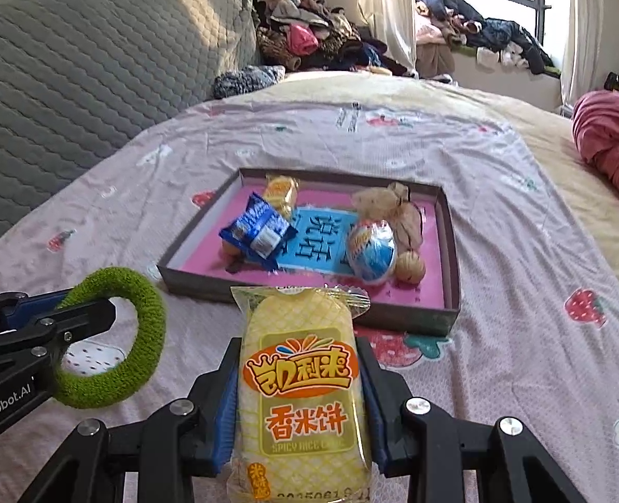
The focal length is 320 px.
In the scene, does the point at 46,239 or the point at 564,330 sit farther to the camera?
the point at 46,239

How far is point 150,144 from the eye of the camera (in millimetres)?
655

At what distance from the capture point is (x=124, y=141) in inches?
30.20

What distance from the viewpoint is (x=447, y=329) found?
10.18 inches

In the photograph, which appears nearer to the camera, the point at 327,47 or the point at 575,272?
the point at 575,272

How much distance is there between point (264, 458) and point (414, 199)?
1.347 ft

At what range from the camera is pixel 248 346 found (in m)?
0.10

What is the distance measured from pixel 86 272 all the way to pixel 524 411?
19.09 inches

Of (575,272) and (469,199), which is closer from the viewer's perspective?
(575,272)

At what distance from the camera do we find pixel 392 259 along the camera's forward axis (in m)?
0.28

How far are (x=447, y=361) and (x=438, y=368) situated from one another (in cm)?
1.2

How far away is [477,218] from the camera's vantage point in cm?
39.7

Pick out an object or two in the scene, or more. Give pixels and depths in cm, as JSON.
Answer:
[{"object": "yellow rice cracker pack", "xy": [298, 368], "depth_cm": 9.2}]

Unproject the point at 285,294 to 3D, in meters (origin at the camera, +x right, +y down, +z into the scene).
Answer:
(-0.008, 0.015, 0.109)

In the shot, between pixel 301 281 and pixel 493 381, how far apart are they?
208 millimetres

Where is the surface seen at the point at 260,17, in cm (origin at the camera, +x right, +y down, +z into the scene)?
(-28.3, -142.9, 154.1)

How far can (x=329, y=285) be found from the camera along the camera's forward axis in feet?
1.04

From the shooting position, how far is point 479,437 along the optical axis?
0.207 ft
